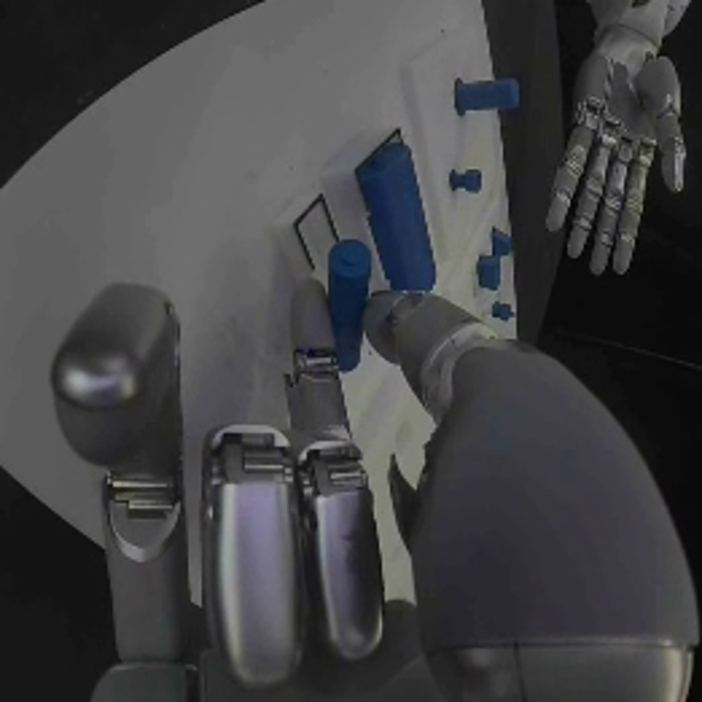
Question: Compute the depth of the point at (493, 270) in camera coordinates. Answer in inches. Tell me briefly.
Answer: From where the picture was taken, the point at (493, 270) is about 12.4 in away.

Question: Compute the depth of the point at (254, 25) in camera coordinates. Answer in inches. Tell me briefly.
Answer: From where the picture was taken, the point at (254, 25) is about 5.4 in away.

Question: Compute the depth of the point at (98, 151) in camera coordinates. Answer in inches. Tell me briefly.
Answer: From where the picture was taken, the point at (98, 151) is about 4.1 in away.

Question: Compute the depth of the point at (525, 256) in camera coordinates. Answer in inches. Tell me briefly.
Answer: From where the picture was taken, the point at (525, 256) is about 19.5 in away.

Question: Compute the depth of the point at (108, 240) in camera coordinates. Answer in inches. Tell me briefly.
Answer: From where the picture was taken, the point at (108, 240) is about 4.4 in away.

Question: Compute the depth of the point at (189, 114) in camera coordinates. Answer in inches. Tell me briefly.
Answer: From where the picture was taken, the point at (189, 114) is about 5.0 in away.

